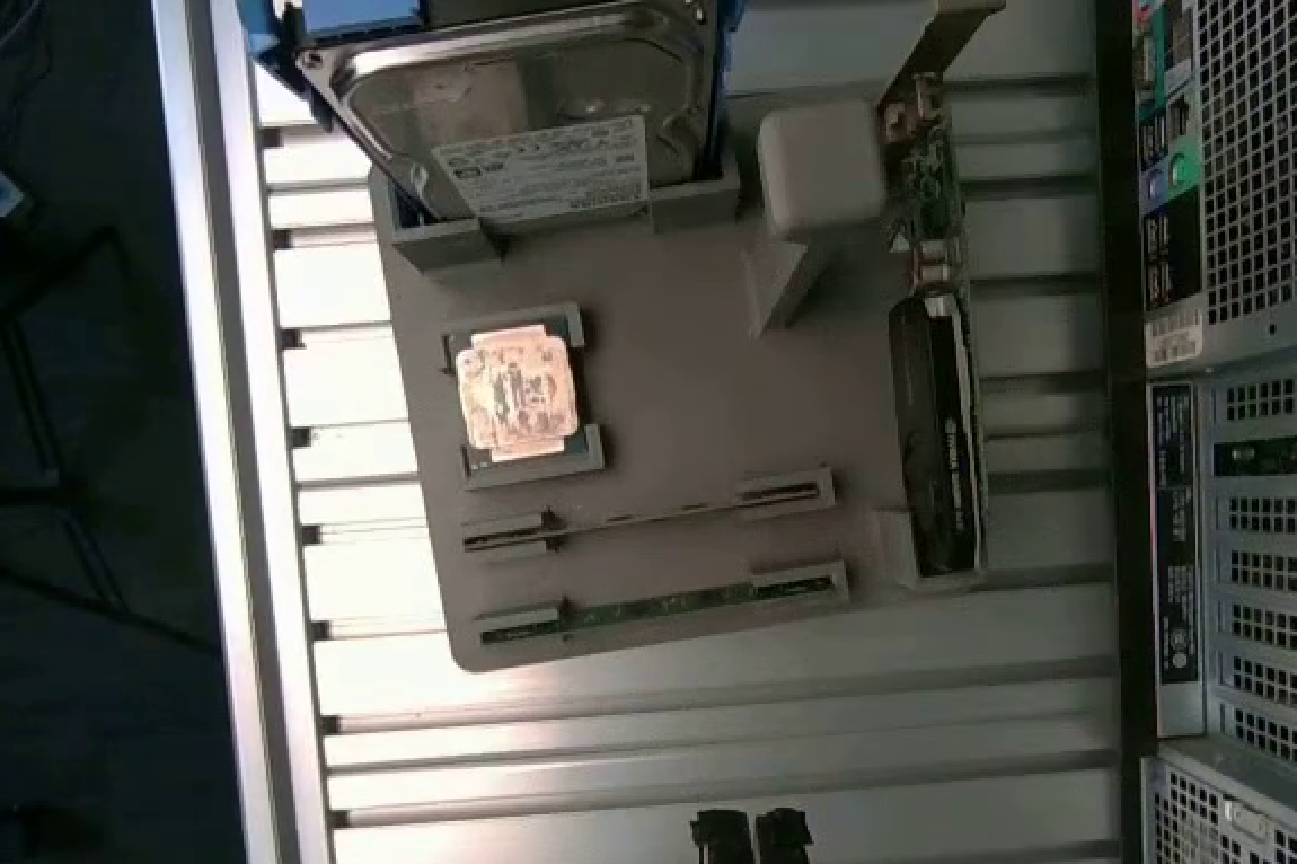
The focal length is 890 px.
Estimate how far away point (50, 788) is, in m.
1.199
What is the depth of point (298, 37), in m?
0.200
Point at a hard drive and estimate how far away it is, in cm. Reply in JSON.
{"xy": [515, 122], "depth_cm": 24.5}
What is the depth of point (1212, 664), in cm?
34.9
